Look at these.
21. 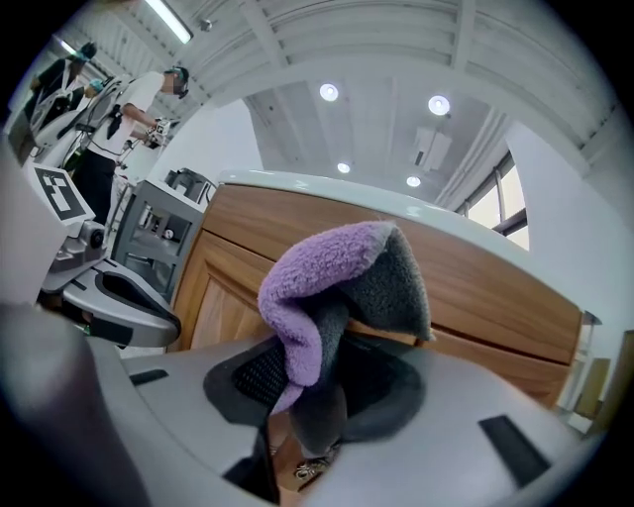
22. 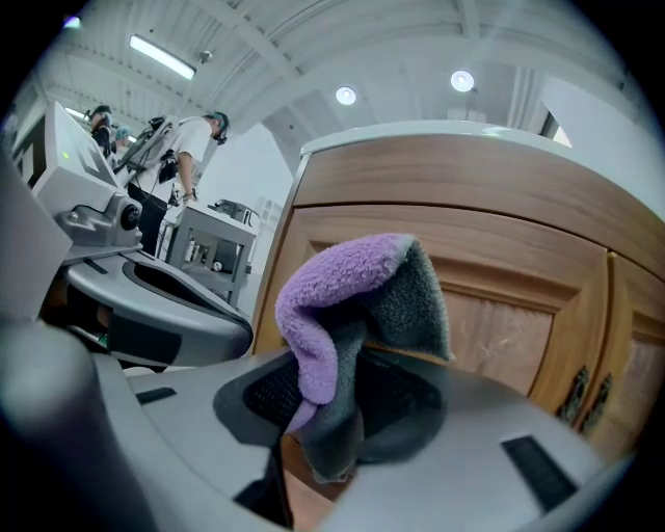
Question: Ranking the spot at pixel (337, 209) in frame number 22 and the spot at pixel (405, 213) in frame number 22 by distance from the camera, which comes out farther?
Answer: the spot at pixel (337, 209) in frame number 22

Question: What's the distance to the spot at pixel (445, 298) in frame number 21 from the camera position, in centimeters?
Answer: 8.6 cm

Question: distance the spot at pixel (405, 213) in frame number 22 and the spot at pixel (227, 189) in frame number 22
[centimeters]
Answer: 342.8 cm

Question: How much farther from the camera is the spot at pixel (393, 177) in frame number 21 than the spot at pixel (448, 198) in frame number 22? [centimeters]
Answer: 474.5 cm

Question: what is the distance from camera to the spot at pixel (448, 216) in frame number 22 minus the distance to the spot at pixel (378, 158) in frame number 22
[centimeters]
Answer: -3.1 cm

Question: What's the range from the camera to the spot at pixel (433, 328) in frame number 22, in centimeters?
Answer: 6.7 cm

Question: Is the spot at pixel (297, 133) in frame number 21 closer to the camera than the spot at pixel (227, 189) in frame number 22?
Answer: nope

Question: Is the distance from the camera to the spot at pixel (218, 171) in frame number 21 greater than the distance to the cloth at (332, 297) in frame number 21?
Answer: yep

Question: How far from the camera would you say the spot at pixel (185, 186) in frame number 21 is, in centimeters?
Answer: 83.7 cm

